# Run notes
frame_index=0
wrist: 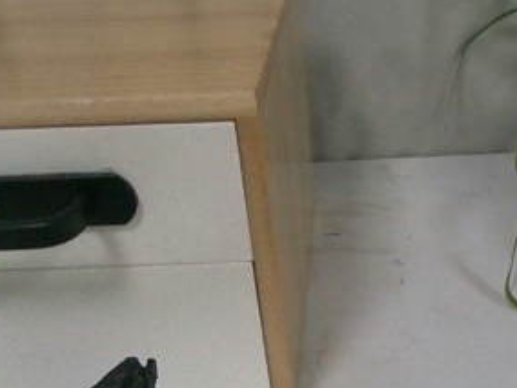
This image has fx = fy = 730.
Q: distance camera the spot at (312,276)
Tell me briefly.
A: Around 22.6 inches.
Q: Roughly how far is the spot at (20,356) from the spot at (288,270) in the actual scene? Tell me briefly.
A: About 6.3 inches, straight-line.
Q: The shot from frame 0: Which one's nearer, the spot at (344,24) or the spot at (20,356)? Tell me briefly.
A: Closer: the spot at (20,356)
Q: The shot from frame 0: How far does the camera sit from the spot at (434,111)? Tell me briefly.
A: About 27.2 inches from the camera.
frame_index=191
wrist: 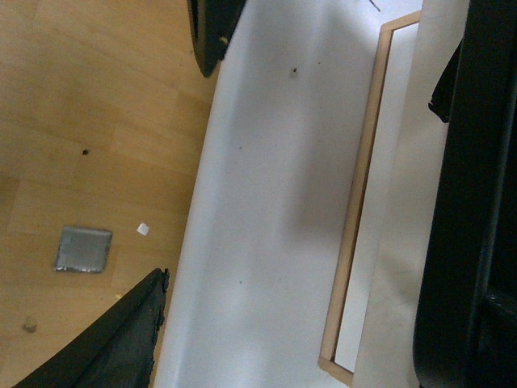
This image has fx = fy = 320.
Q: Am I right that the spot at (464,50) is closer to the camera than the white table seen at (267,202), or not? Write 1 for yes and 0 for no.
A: 1
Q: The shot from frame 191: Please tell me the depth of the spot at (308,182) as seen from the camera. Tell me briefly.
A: Close to 11.2 inches.
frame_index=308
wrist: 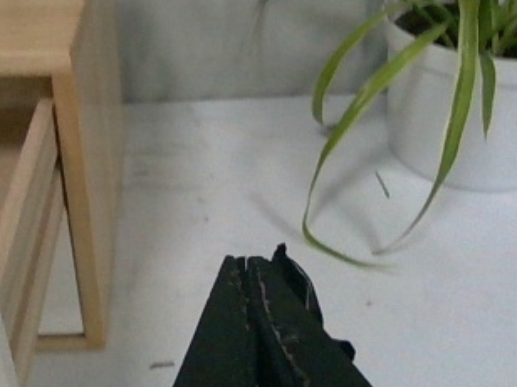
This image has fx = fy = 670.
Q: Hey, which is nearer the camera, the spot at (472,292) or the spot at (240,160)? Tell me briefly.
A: The spot at (472,292), I think.
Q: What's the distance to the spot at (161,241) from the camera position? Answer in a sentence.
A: I'd say 21.1 inches.
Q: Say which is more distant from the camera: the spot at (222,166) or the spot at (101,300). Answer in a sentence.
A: The spot at (222,166), it's more distant.
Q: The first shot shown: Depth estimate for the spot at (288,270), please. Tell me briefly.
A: 17.0 inches, roughly.
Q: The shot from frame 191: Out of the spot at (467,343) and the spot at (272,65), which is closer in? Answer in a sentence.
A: The spot at (467,343) sits closer.
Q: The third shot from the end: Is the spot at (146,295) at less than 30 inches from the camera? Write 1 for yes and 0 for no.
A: 1
